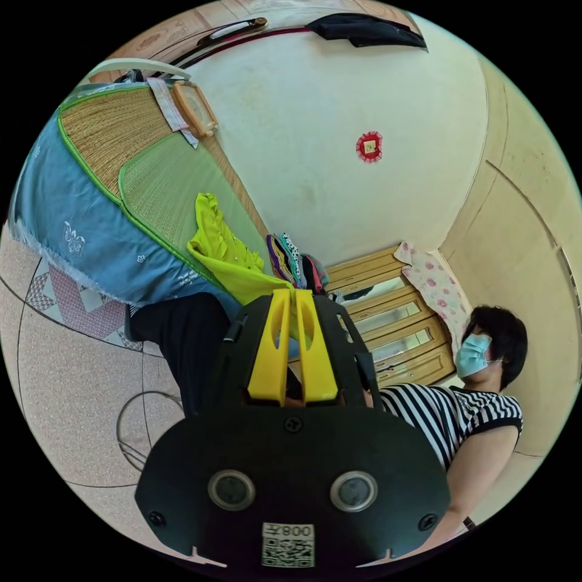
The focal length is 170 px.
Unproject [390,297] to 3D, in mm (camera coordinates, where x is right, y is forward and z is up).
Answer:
(1239, 1969, -35)

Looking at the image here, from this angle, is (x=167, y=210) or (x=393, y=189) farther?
(x=393, y=189)

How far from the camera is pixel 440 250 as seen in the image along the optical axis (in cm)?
249.2

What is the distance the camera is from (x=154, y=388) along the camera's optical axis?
2.024 feet

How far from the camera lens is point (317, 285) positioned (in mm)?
1915

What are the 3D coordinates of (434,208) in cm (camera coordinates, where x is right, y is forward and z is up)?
(189.5, 163.6, 116.7)

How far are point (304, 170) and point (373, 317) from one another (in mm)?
1752

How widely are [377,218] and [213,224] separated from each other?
1.863m

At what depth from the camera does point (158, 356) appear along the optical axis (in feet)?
2.353

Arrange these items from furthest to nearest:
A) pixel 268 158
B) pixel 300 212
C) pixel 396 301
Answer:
pixel 396 301, pixel 300 212, pixel 268 158

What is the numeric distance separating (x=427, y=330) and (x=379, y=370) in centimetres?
79.6

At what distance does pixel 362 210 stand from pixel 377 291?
3.406 feet

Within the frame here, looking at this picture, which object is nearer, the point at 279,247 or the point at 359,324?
the point at 279,247

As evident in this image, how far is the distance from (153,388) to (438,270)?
3.094 m

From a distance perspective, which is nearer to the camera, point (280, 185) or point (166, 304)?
point (166, 304)

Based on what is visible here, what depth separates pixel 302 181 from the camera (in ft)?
4.142

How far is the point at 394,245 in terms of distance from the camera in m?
2.231

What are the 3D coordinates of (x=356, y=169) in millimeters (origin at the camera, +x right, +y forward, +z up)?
(560, 1203, 1108)

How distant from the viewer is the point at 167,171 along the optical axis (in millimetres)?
370

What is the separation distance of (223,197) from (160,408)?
45.93 inches

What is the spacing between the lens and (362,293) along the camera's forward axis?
211.7 centimetres

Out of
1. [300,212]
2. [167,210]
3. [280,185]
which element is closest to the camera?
[167,210]

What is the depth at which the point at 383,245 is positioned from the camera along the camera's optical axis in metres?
2.219
